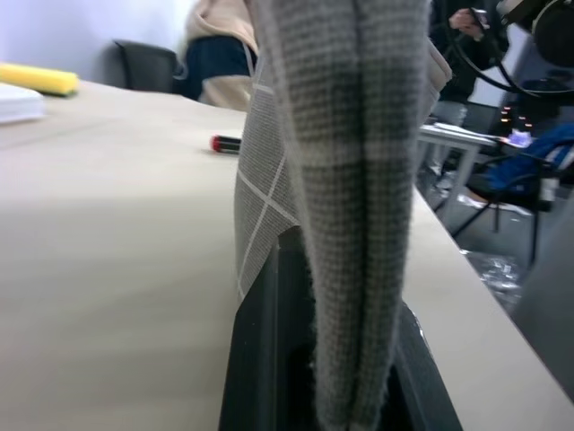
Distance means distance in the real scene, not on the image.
**how far between pixel (230,371) and pixel (302,19)**
2.3 inches

**Please determine how far apart pixel (301,282) and pixel (424,359) are.**
1.0 inches

**Any idea how far pixel (404,189) is from pixel (259,207)?**
2.2 inches

**Quick one: depth of pixel (404,189)?**
2.2 inches

**How far away does pixel (424,359) sit from the point where this was shot?**
2.5 inches

**Is it pixel (259,207) or pixel (230,371) that's farther from the camera?**
pixel (259,207)

